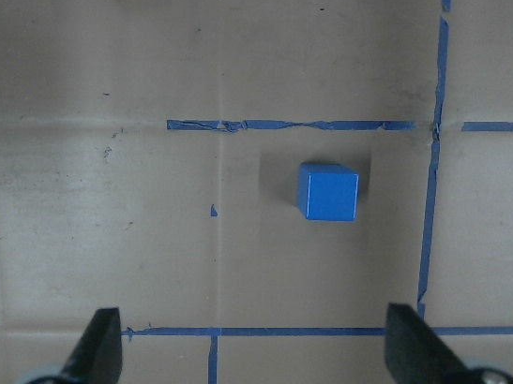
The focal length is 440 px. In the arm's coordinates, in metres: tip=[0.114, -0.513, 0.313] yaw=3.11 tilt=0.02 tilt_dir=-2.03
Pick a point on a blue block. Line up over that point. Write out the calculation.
Blue block: at (327, 186)
Spot straight below the gripper: (227, 186)
Offset right in the image ≈ 0.095 m
Offset up in the image ≈ 0.006 m
Image right, in the arm's axes = (cos(yaw), sin(yaw)) = (cos(3.11), sin(3.11)) = (-1.000, 0.032)
Image up, in the arm's axes = (-sin(yaw), cos(yaw)) = (-0.032, -1.000)
Move = offset right * image right + offset up * image up = 0.095 * (-1.000, 0.032) + 0.006 * (-0.032, -1.000) = (-0.095, -0.003) m
Goal = tip + move = (0.114, -0.513) + (-0.095, -0.003) = (0.019, -0.516) m
Length of the move = sqrt((-0.095)^2 + (-0.003)^2) = 0.095 m
Lined up to begin with (within 0.02 m)? 0.095 >= 0.02, so no
